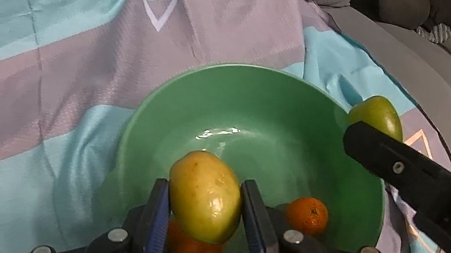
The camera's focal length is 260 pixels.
From where this photo was taken, how far away is the yellow-green fruit at (204, 186)? (Unit: mm) 105 mm
narrower than 18 mm, the yellow-green fruit at (204, 186)? Answer yes or no. no
Please determine how far apart the yellow-green fruit at (204, 186) and the green bowl at (274, 127) are. (Unit: mm) 188 mm
At what distance from the camera does the green bowl appear? (Unit: mm) 276 mm
